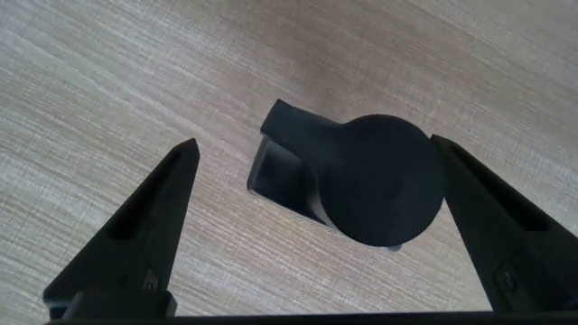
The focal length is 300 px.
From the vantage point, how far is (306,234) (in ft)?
0.662

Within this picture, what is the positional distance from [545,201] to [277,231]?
0.204m

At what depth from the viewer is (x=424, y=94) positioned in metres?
0.221

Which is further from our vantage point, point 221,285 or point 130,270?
point 221,285

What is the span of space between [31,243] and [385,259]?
23.2 cm

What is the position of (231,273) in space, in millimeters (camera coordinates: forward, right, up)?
(196, -37, -76)

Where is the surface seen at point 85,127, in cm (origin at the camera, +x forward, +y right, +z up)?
(19.4, -13.4, 2.1)

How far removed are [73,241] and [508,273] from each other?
22.6 centimetres

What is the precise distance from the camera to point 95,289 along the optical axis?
0.062 meters

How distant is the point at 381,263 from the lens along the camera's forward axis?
20.4cm

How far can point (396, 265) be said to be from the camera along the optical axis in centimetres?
20.5

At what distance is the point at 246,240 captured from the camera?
0.199 metres

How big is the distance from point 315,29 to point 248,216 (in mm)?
147

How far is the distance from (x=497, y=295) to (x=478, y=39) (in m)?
0.223

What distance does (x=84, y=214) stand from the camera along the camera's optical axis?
0.189 meters

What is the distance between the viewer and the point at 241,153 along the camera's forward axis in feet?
0.668

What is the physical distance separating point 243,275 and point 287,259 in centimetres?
3.2

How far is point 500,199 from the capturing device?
8.4cm

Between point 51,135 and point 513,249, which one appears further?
point 51,135

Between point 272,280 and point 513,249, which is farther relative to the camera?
point 272,280

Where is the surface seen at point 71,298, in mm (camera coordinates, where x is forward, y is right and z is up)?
(61, -45, -29)
